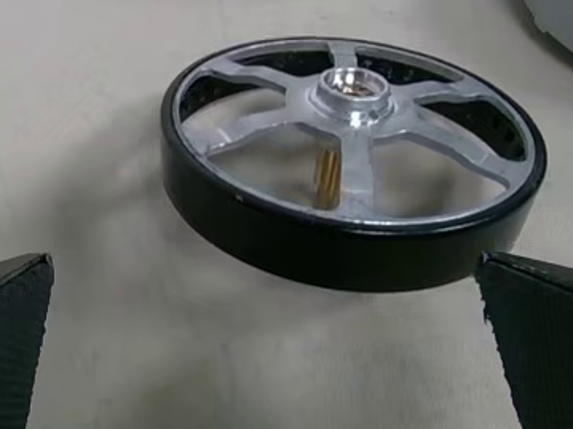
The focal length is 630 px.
<question>Let me check the distance from the spot at pixel [305, 389] to the rotor at [355, 155]. Measure in metres.</question>
<answer>0.05 m</answer>
<question>Let me check the distance from the spot at pixel [221, 174] to the spot at pixel [122, 291]. Measure in metres.</question>
<answer>0.04 m</answer>
<question>Let me check the distance from the spot at pixel [241, 354] to the spot at pixel [513, 354]. Measure in metres.</question>
<answer>0.06 m</answer>
<question>Let me check the distance from the spot at pixel [337, 55] to the spot at pixel [195, 244]. Measure in metres.</question>
<answer>0.06 m</answer>
<question>Tell me the distance between the camera and the rotor at [355, 155]. Measure in metres.</question>
<answer>0.13 m</answer>
<question>Let me know the depth of the spot at pixel [195, 244]. Measure in metres.</question>
<answer>0.15 m</answer>
